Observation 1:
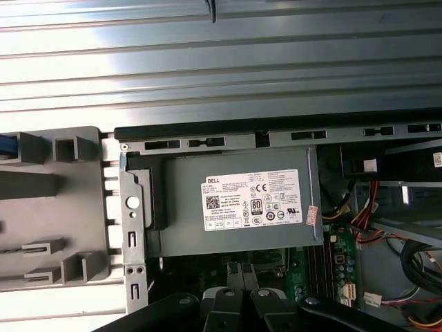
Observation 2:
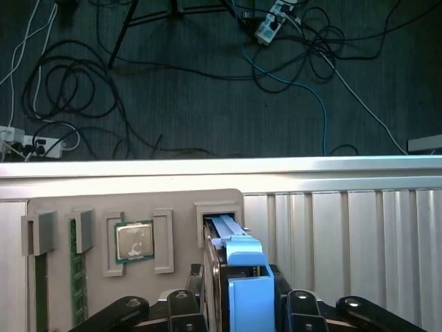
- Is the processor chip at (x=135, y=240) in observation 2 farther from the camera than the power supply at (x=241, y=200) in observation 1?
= yes
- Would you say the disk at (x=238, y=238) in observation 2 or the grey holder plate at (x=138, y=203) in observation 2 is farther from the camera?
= grey holder plate
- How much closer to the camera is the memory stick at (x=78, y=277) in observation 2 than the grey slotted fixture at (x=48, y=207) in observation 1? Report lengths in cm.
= 12.0
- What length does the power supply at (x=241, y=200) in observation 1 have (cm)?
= 11.8
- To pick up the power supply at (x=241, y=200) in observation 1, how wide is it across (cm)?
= 7.8
